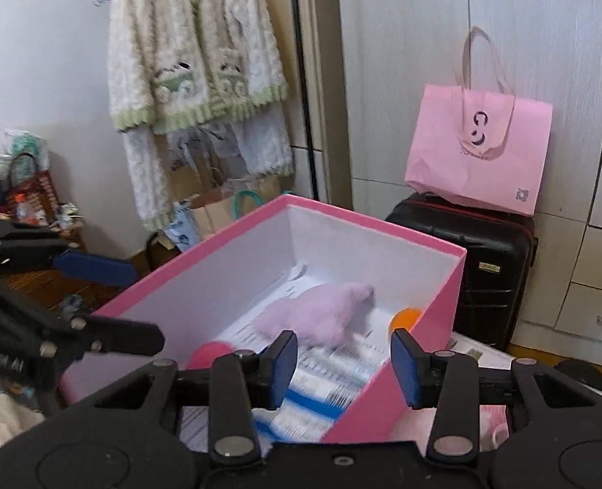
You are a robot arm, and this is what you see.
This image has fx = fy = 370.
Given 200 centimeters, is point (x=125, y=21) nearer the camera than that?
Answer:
Yes.
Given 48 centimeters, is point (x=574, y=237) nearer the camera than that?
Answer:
No.
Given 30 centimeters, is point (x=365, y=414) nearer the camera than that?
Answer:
Yes.
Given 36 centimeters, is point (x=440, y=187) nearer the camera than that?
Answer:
No.
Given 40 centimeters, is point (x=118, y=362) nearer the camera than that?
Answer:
Yes.
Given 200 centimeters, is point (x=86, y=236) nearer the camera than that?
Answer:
Yes.
